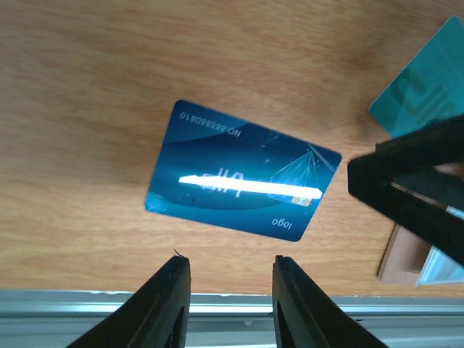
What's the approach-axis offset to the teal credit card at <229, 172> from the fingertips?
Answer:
Still 4.8 centimetres.
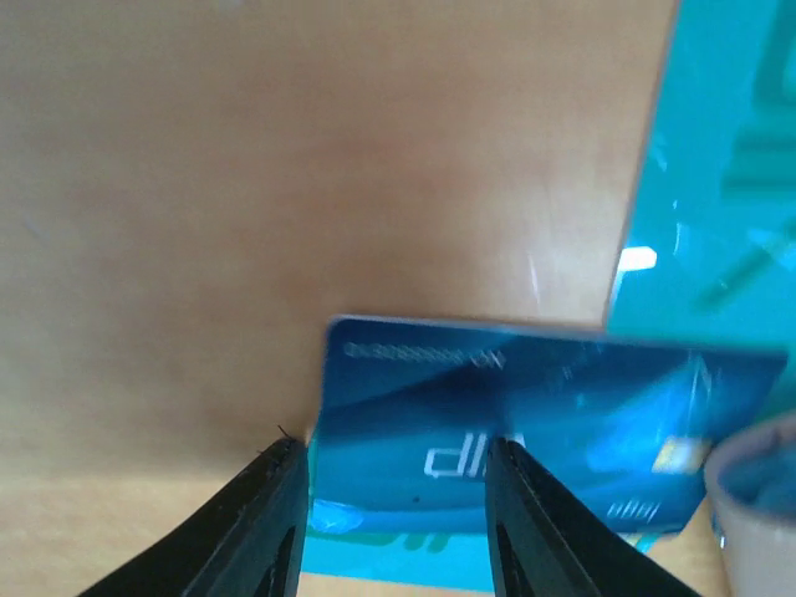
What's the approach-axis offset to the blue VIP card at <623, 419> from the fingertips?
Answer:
Still 0.5 centimetres.
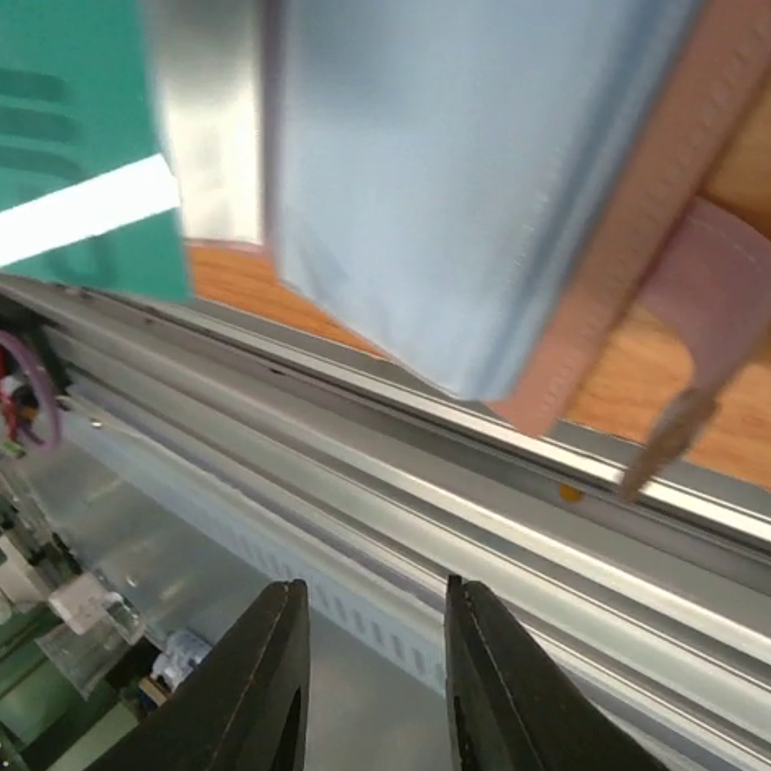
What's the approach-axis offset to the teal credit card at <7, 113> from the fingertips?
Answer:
Still 2.7 centimetres.
